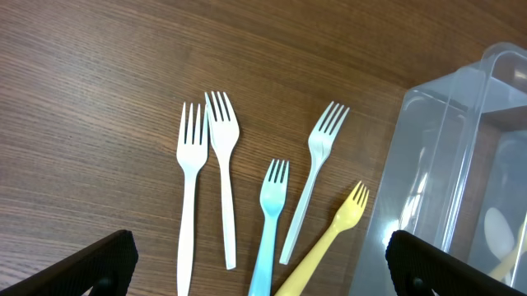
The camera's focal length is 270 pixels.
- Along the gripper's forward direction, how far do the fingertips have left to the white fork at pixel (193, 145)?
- 5.8 in.
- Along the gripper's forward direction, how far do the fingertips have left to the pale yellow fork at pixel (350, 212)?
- 5.7 in.
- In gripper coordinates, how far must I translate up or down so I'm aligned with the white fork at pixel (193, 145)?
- 1.2 in down.
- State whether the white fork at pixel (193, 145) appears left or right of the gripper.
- Left.
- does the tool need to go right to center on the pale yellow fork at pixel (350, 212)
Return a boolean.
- True
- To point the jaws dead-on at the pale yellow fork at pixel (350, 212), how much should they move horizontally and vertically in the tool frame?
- 3.5 in to the right, 4.2 in down.
